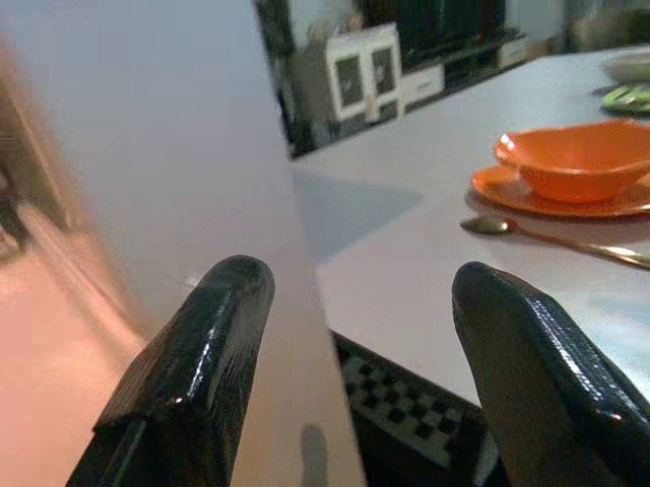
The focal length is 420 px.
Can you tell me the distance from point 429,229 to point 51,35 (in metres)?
0.402

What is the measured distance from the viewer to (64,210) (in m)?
0.125

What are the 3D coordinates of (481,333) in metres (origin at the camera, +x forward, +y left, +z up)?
(0.087, -0.032, -0.019)

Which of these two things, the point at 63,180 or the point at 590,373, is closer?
the point at 590,373

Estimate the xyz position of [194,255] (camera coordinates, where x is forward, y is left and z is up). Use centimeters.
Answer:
(15.6, 5.1, -0.4)

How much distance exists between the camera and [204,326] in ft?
0.223

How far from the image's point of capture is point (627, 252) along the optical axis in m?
0.361

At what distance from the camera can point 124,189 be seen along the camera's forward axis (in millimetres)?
133

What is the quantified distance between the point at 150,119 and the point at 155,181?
0.066ft

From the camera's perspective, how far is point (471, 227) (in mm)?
450

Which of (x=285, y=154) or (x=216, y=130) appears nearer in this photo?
(x=216, y=130)

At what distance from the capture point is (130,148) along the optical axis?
5.19 inches

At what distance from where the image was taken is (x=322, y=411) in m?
0.240

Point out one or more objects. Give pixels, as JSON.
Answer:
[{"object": "bowl", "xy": [574, 163]}]

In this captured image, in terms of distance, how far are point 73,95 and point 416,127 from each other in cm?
85.1

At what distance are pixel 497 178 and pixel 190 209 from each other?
0.461 m

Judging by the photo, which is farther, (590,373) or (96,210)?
(96,210)

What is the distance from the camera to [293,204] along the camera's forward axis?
0.187m
